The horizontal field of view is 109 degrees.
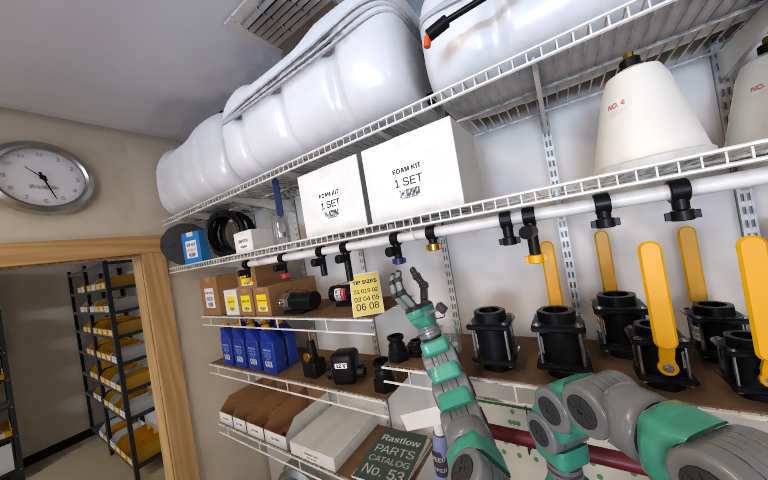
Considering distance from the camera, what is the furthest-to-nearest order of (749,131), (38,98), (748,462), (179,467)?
1. (179,467)
2. (38,98)
3. (749,131)
4. (748,462)

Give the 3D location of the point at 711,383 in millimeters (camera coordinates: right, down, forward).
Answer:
(670, 293, 561)

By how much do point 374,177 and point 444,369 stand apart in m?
0.532

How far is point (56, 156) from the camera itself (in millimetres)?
1271

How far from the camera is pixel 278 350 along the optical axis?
1.269 metres

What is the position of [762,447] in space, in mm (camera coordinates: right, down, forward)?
(389, 213, 282)

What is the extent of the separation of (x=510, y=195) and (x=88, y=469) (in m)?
4.695

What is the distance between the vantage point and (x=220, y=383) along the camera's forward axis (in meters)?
1.717

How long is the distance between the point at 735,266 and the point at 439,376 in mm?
784

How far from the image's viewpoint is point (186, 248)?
1421 mm

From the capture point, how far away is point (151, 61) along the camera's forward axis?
3.495ft

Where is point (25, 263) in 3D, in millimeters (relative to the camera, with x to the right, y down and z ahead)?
(-1509, 99, 1155)

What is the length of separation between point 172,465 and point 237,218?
1.395 metres

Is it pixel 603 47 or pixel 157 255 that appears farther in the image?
pixel 157 255

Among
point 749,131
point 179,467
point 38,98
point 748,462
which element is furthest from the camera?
point 179,467

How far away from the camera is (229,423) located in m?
1.511

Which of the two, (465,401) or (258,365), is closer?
(465,401)

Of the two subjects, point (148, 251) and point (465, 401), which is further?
point (148, 251)

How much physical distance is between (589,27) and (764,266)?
0.492 meters

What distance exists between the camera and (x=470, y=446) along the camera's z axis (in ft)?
1.592

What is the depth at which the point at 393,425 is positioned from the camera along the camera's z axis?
129.1 cm

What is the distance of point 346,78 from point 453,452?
87.6 centimetres

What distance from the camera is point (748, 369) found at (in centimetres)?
49.4
